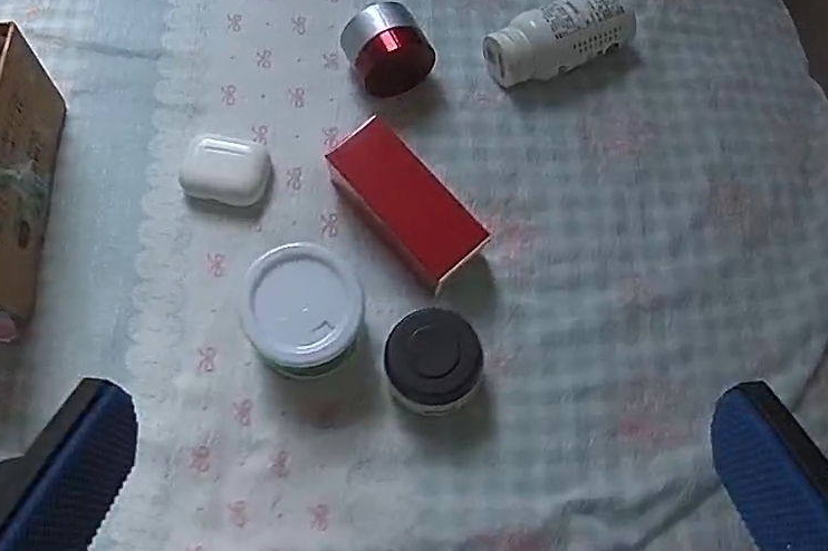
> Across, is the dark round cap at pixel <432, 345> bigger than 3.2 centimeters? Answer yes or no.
yes
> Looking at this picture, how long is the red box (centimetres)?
around 10.2 centimeters
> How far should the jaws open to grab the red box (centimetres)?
I'd put it at 4.7 centimeters.
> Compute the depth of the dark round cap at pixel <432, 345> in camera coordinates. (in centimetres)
I'd estimate 36.5 centimeters.
